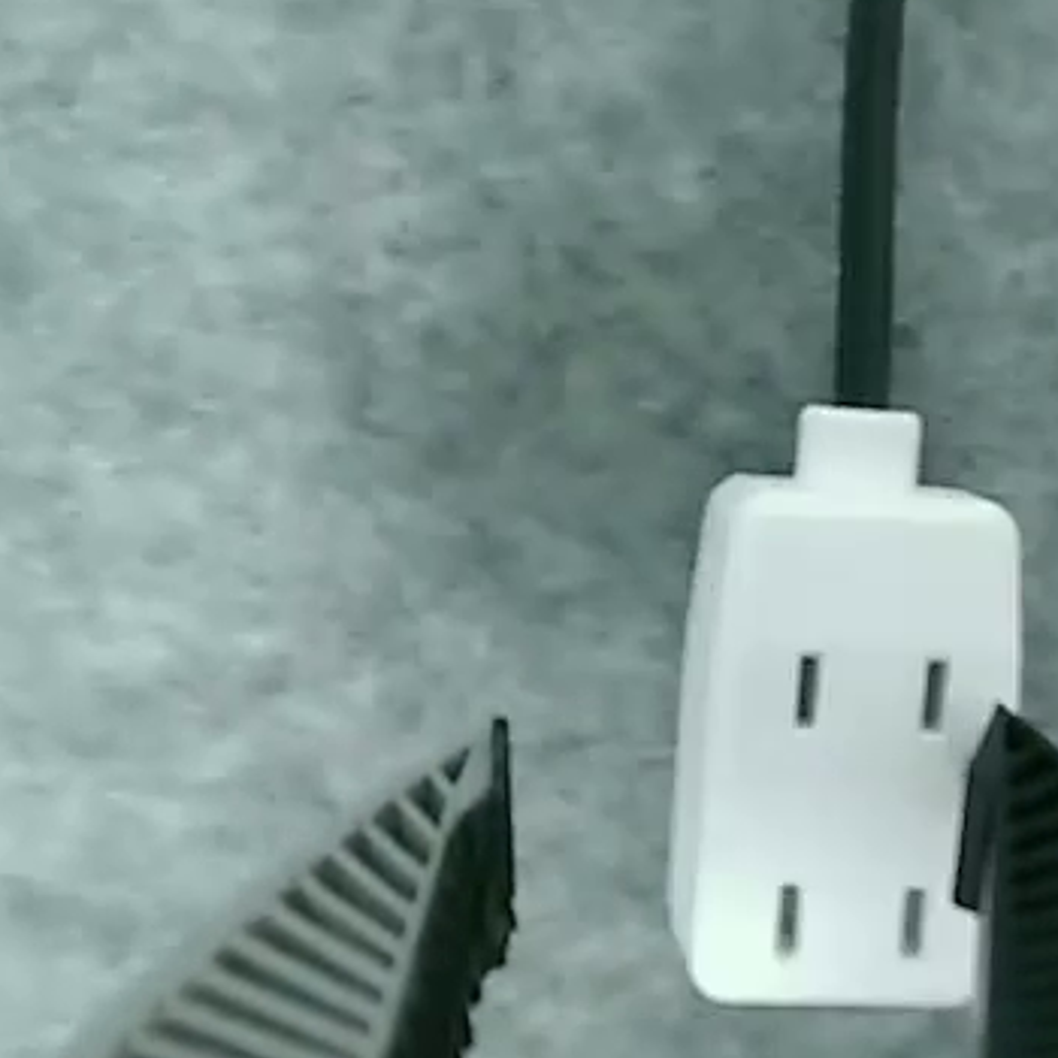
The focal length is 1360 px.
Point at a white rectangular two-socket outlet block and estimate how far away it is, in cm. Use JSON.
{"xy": [853, 603], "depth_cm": 12.5}
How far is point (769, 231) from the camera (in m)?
0.139
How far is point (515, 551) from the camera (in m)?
0.144
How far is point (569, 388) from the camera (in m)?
0.141
